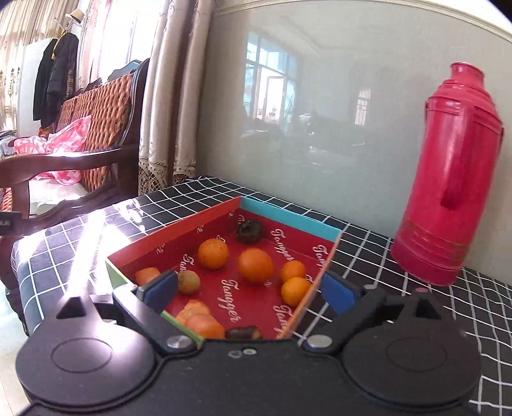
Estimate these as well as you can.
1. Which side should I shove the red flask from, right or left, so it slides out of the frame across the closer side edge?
Left.
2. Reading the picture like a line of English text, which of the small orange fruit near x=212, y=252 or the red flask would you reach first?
The small orange fruit.
